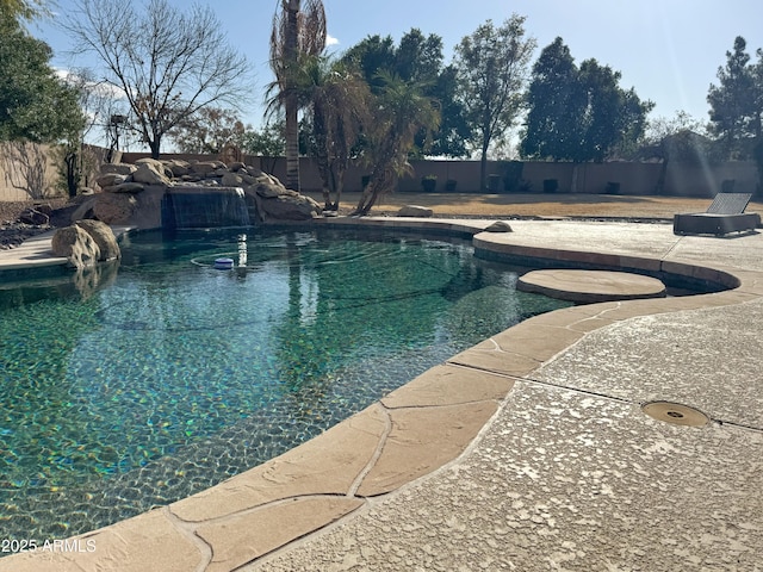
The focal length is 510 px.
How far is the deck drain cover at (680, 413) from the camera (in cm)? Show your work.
Edges: (641, 406), (710, 421)
Physical size: about 34.0 cm
Size in pixels = sqrt((710 - 641)^2 + (421 - 406)^2) = 71 px
Depth = focal length * physical size / size in pixels = 510 * 34.0 / 71 = 244.2 cm
